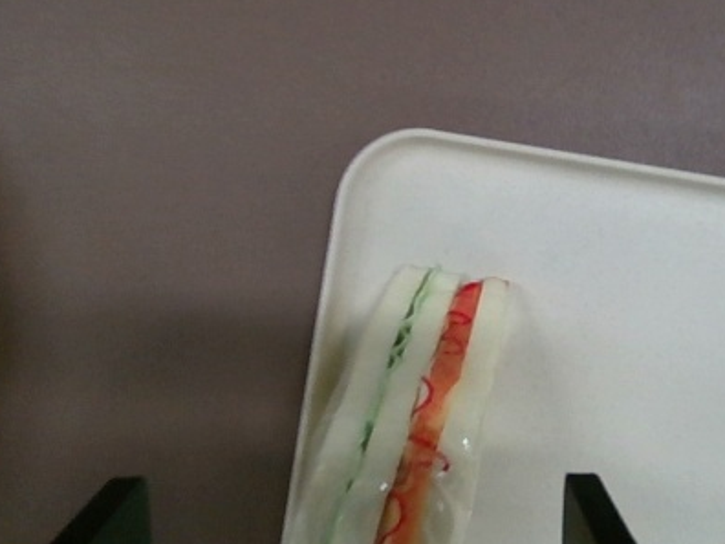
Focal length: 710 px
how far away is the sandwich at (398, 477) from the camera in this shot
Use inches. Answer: 10.0 in
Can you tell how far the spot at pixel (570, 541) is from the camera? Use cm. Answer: 14.2 cm
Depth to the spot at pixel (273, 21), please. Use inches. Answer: 12.3 in
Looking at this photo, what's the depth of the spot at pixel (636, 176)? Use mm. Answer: 281 mm
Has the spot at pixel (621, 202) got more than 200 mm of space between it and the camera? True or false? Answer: True
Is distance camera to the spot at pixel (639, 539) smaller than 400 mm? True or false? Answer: True
